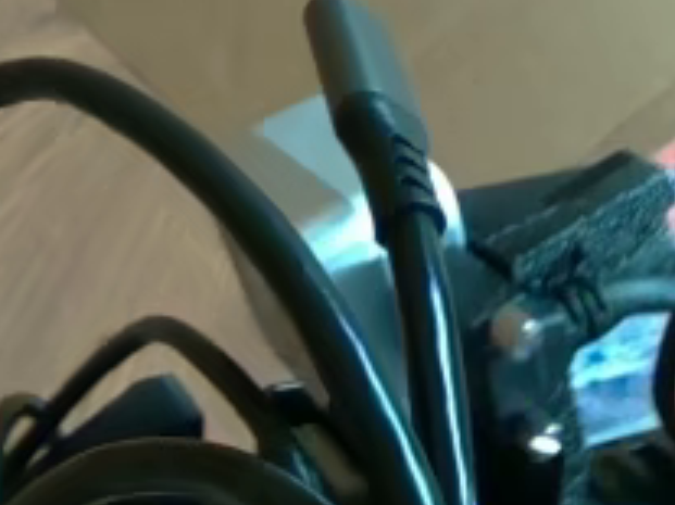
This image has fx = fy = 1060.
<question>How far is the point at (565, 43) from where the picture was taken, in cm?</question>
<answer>About 91.8 cm.</answer>
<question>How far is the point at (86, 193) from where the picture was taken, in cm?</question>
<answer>About 80.1 cm.</answer>
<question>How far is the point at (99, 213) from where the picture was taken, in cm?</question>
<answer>About 80.1 cm.</answer>
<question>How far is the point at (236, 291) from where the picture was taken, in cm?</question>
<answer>About 87.7 cm.</answer>
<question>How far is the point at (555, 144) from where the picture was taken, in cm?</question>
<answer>About 96.5 cm.</answer>
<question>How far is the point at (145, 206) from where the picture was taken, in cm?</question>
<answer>About 85.0 cm.</answer>
